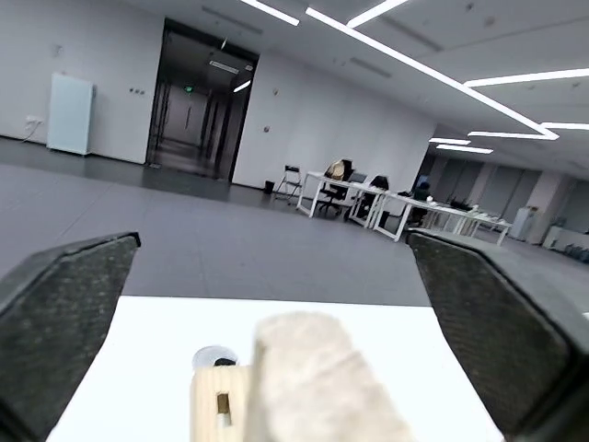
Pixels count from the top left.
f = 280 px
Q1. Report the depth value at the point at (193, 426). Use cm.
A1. That's 24.7 centimetres.

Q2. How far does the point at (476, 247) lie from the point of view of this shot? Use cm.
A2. That's 7.6 centimetres.

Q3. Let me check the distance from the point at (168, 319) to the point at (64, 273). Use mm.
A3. It comes to 369 millimetres.

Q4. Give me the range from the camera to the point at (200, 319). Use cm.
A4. Close to 41.9 centimetres.

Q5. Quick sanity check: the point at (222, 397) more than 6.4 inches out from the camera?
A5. yes

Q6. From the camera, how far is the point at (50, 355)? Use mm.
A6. About 69 millimetres from the camera.

